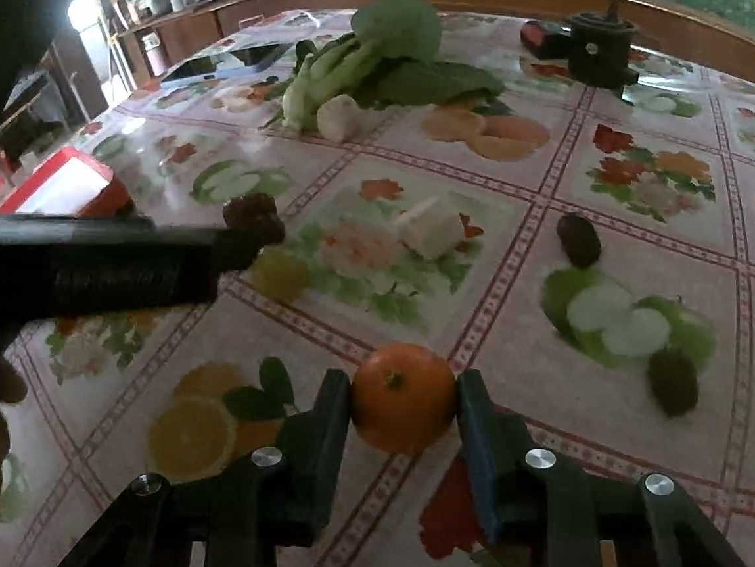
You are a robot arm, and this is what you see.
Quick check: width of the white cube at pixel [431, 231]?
3.0 centimetres
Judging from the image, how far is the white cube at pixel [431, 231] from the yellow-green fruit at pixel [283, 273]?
7.3 centimetres
